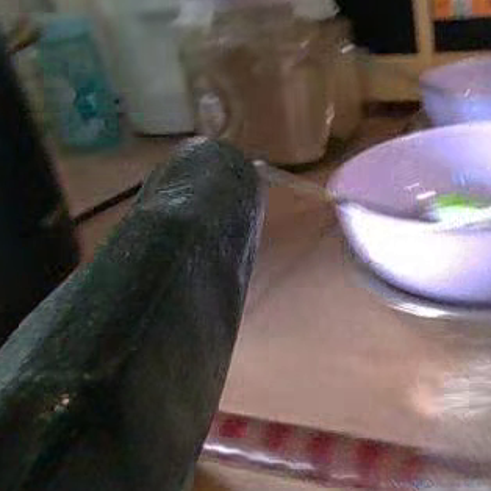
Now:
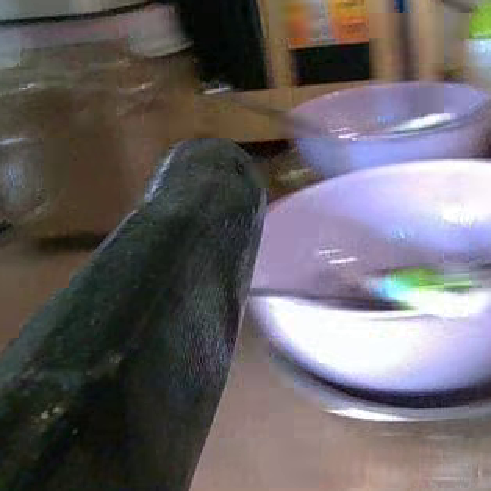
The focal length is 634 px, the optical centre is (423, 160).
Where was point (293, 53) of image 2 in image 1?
[434, 22]
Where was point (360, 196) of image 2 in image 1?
[455, 146]
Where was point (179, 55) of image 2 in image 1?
[333, 20]
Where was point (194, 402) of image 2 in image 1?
on the gripper
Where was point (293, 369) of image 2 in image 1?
[363, 270]
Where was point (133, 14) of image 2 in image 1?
out of view
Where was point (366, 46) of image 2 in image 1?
out of view
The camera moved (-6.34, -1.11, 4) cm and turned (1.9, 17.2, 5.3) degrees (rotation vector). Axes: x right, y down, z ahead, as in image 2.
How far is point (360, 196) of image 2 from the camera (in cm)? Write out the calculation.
Match in image 1: (455, 146)
Lens distortion: small
Without the rotation = (455, 146) rotated by (-1.9, -17.2, -5.3) degrees = (261, 173)
Disparity in x = 261 − 360 = -99 px
Pixels from centre = 261 − 423 = -162 px
Depth = (focal length × move right − pixels from centre × move ahead) ÷ disparity = (634 × (-6.34) − (-162) × 4) ÷ (-99) = (-4019.56 − (-648)) ÷ (-99) = -3371.56 ÷ (-99) = 34.1 cm
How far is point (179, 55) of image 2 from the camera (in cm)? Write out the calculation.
Match in image 1: (333, 20)
Lens distortion: small
Without the rotation = (333, 20) rotated by (-1.9, -17.2, -5.3) degrees = (112, 49)
Disparity in x = 112 − 179 = -67 px
Pixels from centre = 112 − 423 = -311 px
Depth = (focal length × move right − pixels from centre × move ahead) ÷ disparity = (634 × (-6.34) − (-311) × 4) ÷ (-67) = (-4019.56 − (-1244)) ÷ (-67) = -2775.56 ÷ (-67) = 41.4 cm
